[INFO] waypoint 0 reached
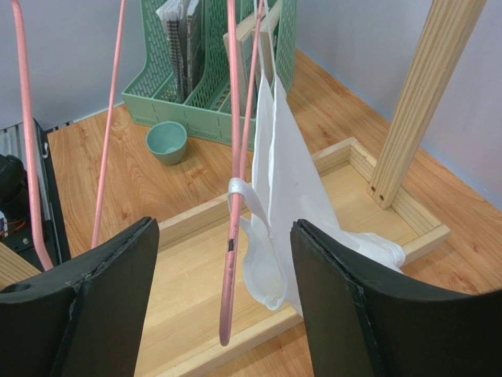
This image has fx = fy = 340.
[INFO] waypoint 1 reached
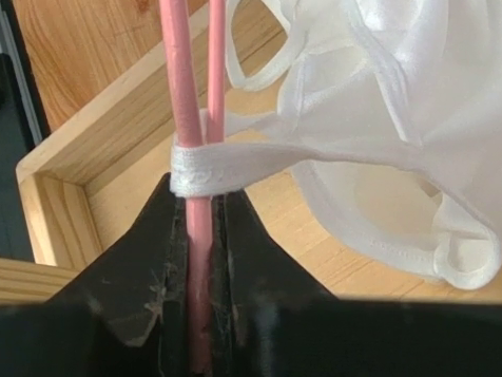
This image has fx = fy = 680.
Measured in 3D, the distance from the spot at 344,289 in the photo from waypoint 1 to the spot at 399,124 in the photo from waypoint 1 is 12.2 cm.
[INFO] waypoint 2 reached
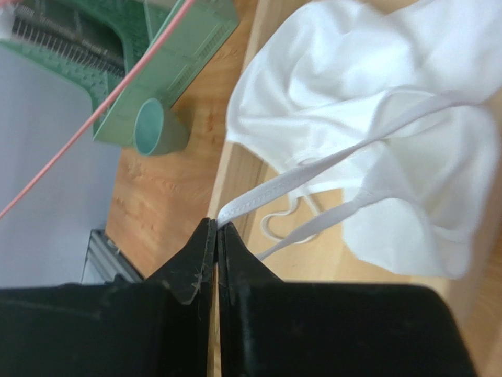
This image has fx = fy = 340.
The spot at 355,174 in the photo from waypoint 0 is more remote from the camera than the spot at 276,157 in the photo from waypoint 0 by 33.1 cm.
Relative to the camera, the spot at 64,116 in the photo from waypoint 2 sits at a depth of 69.8 cm.
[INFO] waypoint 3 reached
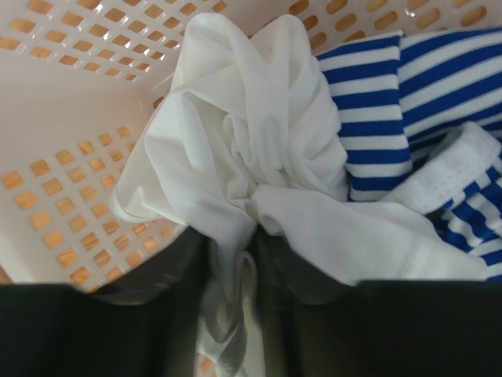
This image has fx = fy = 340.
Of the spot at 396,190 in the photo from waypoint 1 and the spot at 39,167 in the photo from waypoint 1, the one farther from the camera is the spot at 39,167 in the photo from waypoint 1.
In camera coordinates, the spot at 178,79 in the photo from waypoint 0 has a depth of 71.0 cm.
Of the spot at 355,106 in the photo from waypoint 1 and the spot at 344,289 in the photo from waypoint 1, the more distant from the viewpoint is the spot at 344,289 in the photo from waypoint 1.
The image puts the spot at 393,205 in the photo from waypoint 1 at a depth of 28.0 cm.
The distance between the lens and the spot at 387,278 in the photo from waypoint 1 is 34.8 cm.
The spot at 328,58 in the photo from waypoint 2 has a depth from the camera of 29.7 cm.
